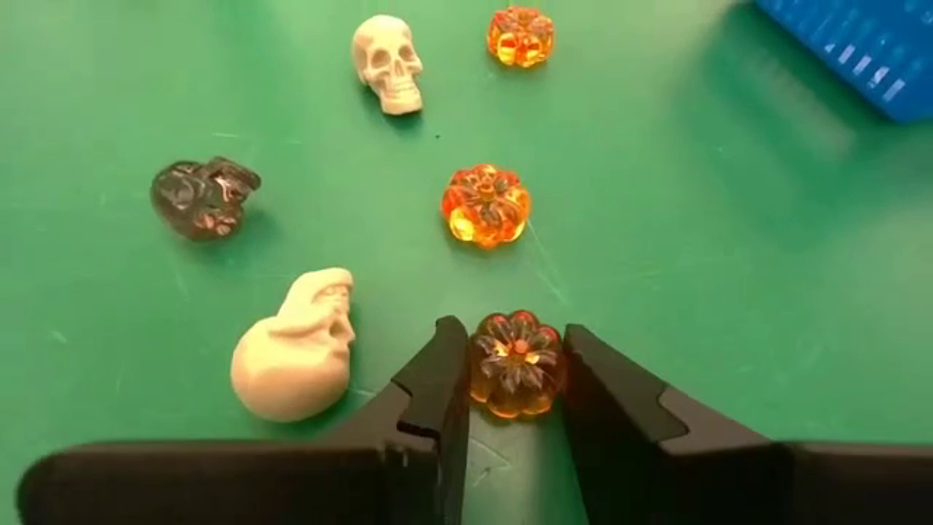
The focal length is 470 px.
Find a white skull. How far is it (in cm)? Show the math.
Location: (296, 363)
Opposite edges: (238, 344), (349, 344)
Apparent size = 349 − 238 = 111 px
Real size ≈ 2.1 cm
Depth = focal length × real size / apparent size = 470 × 2.1 / 111 = 8.9 cm
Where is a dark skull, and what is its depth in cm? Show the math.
Location: (204, 197)
Opposite edges: (160, 172), (242, 216)
Apparent size = √((242 − 160)² + (216 − 172)²) = 93 px
Real size ≈ 2.1 cm
Depth = focal length × real size / apparent size = 470 × 2.1 / 93 = 10.6 cm
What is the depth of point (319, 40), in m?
0.159
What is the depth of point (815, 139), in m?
0.154
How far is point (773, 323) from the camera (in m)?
0.116
